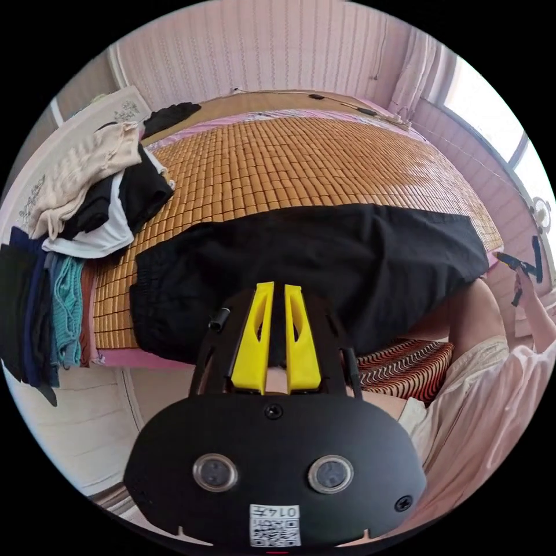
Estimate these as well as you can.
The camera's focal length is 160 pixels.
Range to pixel (328,180) in meters?
=> 0.41 meters
How far do you reckon pixel (403,205) is from pixel (203,413) in meters?
=> 0.61 meters
Let me check the distance from pixel (328,180) to pixel (228,193). Use meters.
=> 0.29 meters
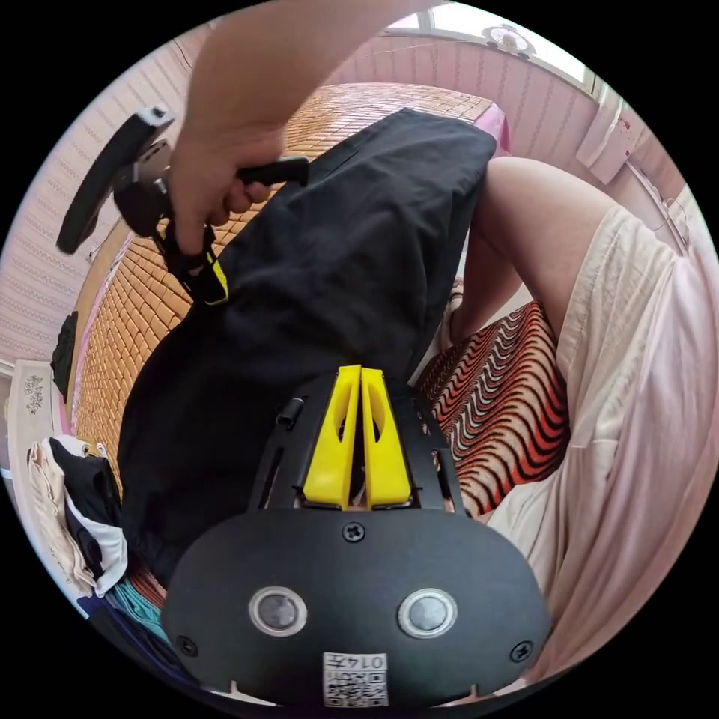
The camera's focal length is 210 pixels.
Range to pixel (413,267) in meters?
=> 0.20 meters
How far do you reckon pixel (383,482) is from pixel (317,436) in meters?
=> 0.03 meters
Let me check the distance from pixel (225,264) to pixel (254,310). Use meters.
=> 0.10 meters
